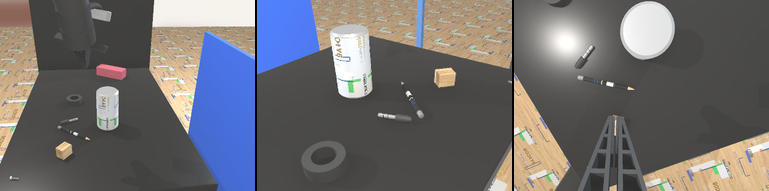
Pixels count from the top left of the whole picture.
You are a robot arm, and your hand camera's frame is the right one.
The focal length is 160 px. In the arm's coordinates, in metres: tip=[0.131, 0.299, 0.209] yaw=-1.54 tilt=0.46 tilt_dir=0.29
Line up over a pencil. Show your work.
Pencil: pixel (604, 83)
Where the gripper would land: (630, 82)
Gap right in the picture ≈ -0.052 m
Gap up in the picture ≈ -0.002 m
Picture right, in the arm's axes = (cos(yaw), sin(yaw)) = (cos(-1.54), sin(-1.54)) = (0.031, -1.000)
Picture up, in the arm's axes = (-sin(yaw), cos(yaw)) = (1.000, 0.031)
Move = gap right × picture right + gap up × picture up = -0.052 × (0.031, -1.000) + (-0.002) × (1.000, 0.031) = (-0.004, 0.052) m
Goal = tip + move = (0.131, 0.299) + (-0.004, 0.052) = (0.127, 0.351) m
Distance to move = √((-0.004)² + 0.052²) = 0.052 m
Lined up before the move (within 0.02 m)? 0.052 ≥ 0.02, so no
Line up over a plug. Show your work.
Plug: pixel (582, 58)
Where the gripper would land: (630, 82)
Gap right in the picture ≈ -0.097 m
Gap up in the picture ≈ 0.046 m
Picture right, in the arm's axes = (cos(yaw), sin(yaw)) = (cos(-1.54), sin(-1.54)) = (0.031, -1.000)
Picture up, in the arm's axes = (-sin(yaw), cos(yaw)) = (1.000, 0.031)
Move = gap right × picture right + gap up × picture up = -0.097 × (0.031, -1.000) + 0.046 × (1.000, 0.031) = (0.043, 0.098) m
Goal = tip + move = (0.131, 0.299) + (0.043, 0.098) = (0.174, 0.397) m
Distance to move = √(0.043² + 0.098²) = 0.107 m
Lined up before the move (within 0.02 m)? 0.107 ≥ 0.02, so no
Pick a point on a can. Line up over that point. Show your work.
Can: pixel (647, 30)
Where the gripper would land: (630, 82)
Gap right in the picture ≈ 0.023 m
Gap up in the picture ≈ 0.081 m
Picture right, in the arm's axes = (cos(yaw), sin(yaw)) = (cos(-1.54), sin(-1.54)) = (0.031, -1.000)
Picture up, in the arm's axes = (-sin(yaw), cos(yaw)) = (1.000, 0.031)
Move = gap right × picture right + gap up × picture up = 0.023 × (0.031, -1.000) + 0.081 × (1.000, 0.031) = (0.082, -0.020) m
Goal = tip + move = (0.131, 0.299) + (0.082, -0.020) = (0.213, 0.279) m
Distance to move = √(0.082² + (-0.020)²) = 0.084 m
Lined up before the move (within 0.02 m)? 0.084 ≥ 0.02, so no
